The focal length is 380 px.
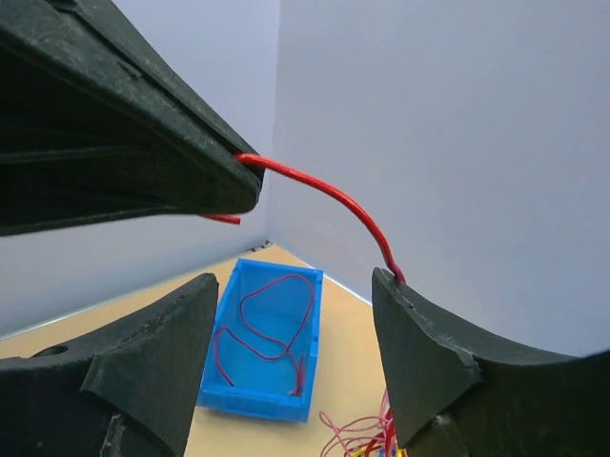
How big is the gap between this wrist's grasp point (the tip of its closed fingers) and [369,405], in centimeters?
48.2

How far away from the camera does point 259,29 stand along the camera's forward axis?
2.439 feet

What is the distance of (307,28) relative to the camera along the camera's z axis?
0.721 metres

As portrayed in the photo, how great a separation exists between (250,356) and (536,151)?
20.27 inches

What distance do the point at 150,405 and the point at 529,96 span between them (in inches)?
22.13

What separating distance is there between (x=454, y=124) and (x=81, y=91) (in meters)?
0.575

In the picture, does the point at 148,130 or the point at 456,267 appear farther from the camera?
the point at 456,267

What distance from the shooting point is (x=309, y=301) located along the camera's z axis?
0.674 m

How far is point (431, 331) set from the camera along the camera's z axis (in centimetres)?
8.5

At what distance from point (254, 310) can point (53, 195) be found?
60.5cm

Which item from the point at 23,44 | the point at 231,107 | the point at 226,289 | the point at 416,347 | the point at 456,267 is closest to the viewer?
the point at 23,44

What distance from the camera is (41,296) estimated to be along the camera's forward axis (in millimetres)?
639

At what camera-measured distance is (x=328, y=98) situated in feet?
2.391

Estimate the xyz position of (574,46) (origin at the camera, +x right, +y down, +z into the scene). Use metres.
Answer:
(0.317, -0.220, 0.442)

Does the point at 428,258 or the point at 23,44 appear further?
the point at 428,258

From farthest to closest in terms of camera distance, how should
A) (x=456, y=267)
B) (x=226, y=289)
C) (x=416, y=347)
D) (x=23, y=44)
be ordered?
(x=456, y=267) > (x=226, y=289) > (x=416, y=347) > (x=23, y=44)

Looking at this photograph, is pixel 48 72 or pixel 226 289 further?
pixel 226 289

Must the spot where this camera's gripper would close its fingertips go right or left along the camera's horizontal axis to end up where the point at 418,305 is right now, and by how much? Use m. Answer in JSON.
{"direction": "right", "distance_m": 0.037}

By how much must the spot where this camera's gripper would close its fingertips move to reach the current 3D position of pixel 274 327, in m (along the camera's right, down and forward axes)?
(-0.053, 0.152, 0.523)

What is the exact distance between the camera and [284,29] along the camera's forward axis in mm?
763

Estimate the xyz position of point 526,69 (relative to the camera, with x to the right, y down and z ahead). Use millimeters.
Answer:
(285, -210, 482)

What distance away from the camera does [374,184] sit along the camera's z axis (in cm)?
70.5

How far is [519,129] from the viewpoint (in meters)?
0.507

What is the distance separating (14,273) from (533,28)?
829mm

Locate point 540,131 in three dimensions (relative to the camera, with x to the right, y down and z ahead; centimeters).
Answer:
(30.8, -13.1, 49.0)

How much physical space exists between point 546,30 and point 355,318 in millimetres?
536

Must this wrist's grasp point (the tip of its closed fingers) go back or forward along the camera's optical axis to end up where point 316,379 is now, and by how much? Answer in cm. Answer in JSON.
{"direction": "forward", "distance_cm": 43.7}
